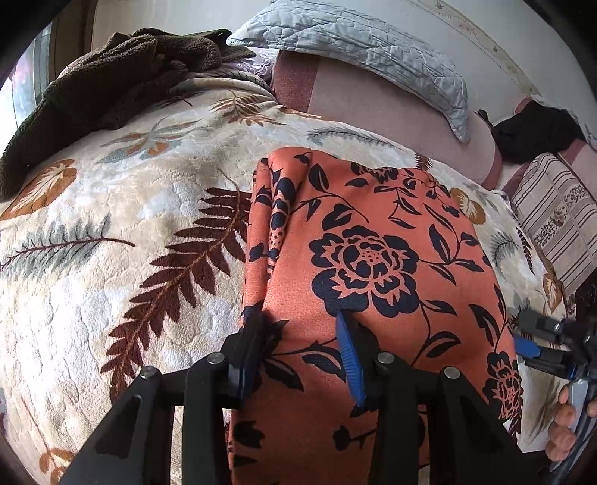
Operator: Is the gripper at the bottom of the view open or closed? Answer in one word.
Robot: Open
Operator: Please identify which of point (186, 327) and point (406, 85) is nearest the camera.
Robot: point (186, 327)
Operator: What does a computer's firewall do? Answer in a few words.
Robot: Filters network traffic
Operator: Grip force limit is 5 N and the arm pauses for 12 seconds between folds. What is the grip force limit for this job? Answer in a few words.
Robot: 5 N
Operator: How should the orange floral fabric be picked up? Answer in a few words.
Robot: Pinch an edge and lift gently
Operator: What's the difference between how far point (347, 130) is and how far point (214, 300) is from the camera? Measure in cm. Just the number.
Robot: 26.5
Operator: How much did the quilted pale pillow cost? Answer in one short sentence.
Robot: I can't tell its price from the photo.
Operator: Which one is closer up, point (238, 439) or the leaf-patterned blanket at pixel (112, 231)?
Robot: point (238, 439)
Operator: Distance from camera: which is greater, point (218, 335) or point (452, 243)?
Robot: point (452, 243)
